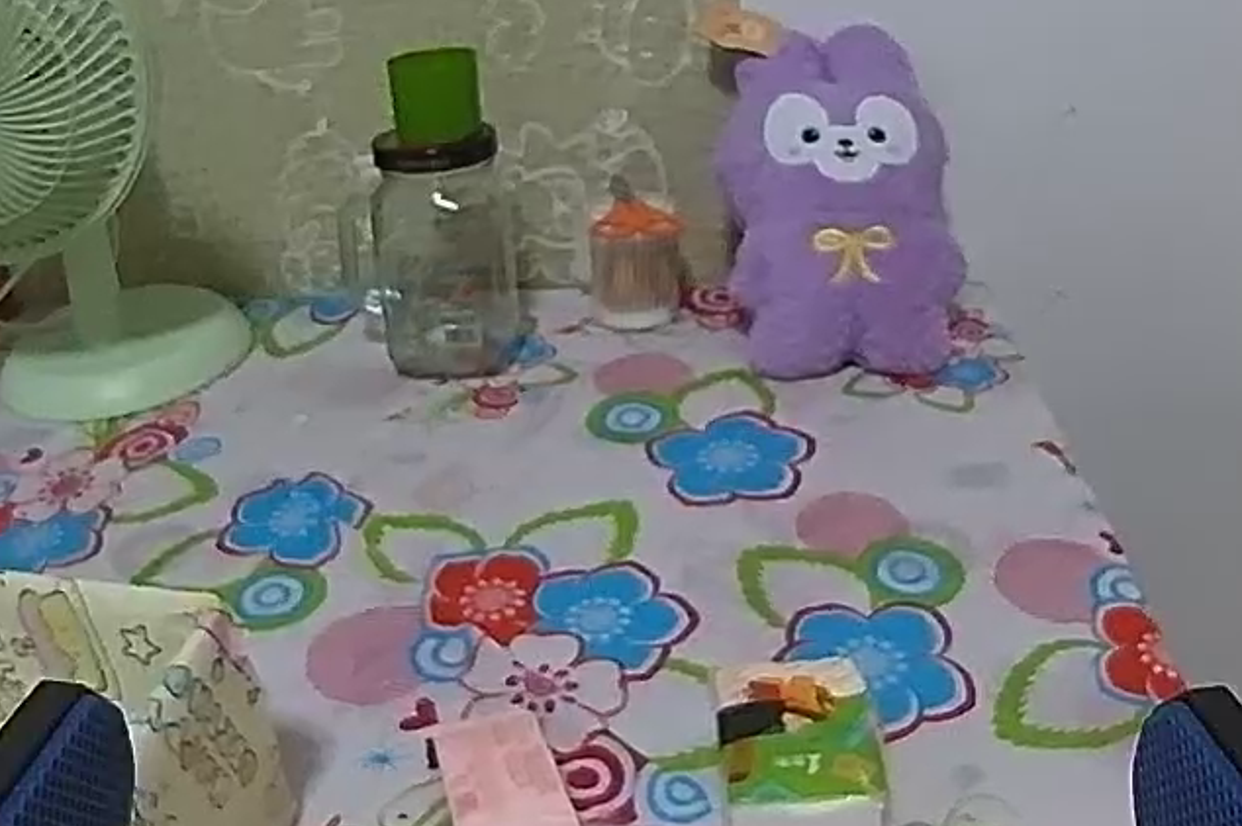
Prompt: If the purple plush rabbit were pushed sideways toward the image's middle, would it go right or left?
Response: Left.

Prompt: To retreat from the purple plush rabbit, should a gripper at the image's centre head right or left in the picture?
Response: Left.

